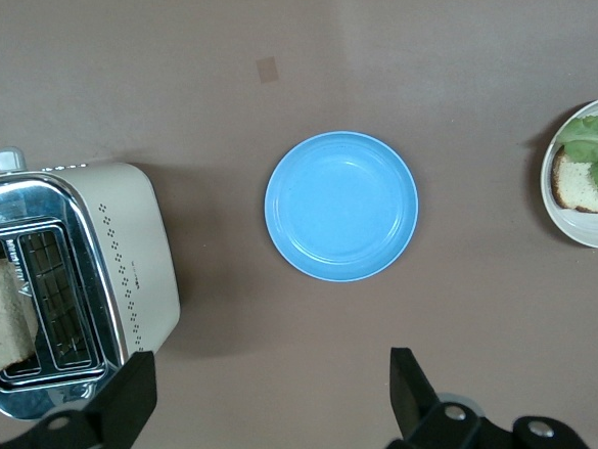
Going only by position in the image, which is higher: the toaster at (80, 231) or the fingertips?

The toaster at (80, 231)

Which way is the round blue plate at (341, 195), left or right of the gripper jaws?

Right

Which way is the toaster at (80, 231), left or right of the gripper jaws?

Left

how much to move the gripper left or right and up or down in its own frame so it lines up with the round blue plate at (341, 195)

Right: 64 mm / up: 46 mm

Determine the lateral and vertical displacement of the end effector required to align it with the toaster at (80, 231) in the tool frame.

Left: 194 mm / up: 23 mm

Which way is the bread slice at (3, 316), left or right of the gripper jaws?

Left

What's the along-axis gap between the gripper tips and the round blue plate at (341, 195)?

368 mm

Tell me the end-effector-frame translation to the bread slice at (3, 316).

Left: 274 mm / down: 60 mm / forward: 205 mm

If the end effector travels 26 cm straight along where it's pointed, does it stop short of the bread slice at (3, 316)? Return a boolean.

False

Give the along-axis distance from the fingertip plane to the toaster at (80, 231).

202 mm

